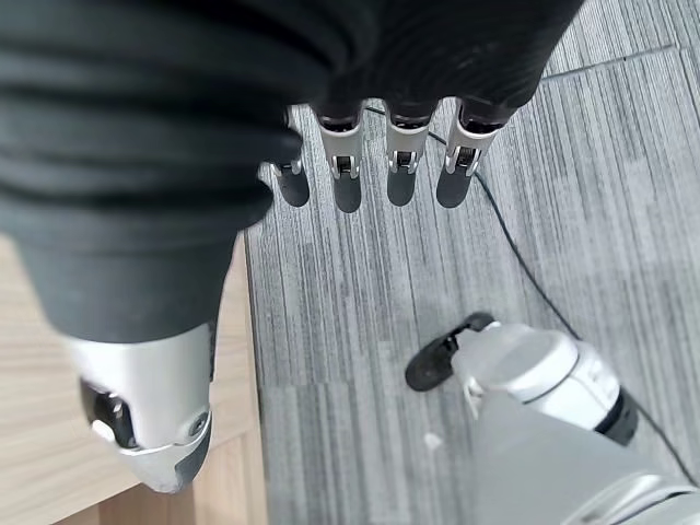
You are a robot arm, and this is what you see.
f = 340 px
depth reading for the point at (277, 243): 72.4 cm
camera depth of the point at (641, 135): 55.3 cm
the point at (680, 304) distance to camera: 52.2 cm
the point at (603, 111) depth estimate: 57.1 cm
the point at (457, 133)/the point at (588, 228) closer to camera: the point at (457, 133)
